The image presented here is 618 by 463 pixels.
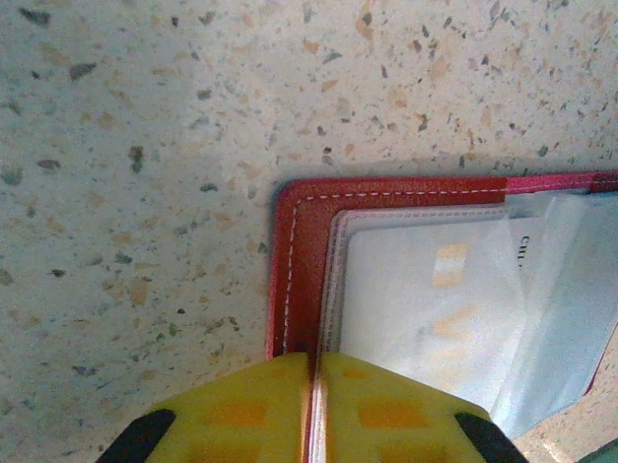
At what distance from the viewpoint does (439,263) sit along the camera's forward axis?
9.3cm

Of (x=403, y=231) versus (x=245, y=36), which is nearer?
(x=245, y=36)

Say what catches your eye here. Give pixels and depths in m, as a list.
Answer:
- red cover [297,241]: 0.080 m

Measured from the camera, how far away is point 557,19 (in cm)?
9.0

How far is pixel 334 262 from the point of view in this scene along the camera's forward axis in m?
0.085

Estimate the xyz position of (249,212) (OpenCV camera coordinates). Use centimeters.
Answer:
(-1.1, -0.4, 7.4)

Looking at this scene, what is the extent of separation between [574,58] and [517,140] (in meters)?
0.025

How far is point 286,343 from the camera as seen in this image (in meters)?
0.088

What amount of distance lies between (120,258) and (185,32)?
0.039 m

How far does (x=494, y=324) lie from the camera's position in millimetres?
111

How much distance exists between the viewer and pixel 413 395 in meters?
0.068

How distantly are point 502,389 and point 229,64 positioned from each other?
0.134 m

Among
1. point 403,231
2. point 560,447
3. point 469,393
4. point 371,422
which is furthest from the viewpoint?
point 560,447

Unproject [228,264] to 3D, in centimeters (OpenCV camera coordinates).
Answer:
(-1.6, 0.7, 7.7)

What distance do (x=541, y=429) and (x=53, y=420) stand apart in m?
0.209

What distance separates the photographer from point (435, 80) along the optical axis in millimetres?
81

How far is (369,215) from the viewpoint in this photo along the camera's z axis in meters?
0.084

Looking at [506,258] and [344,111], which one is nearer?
[344,111]
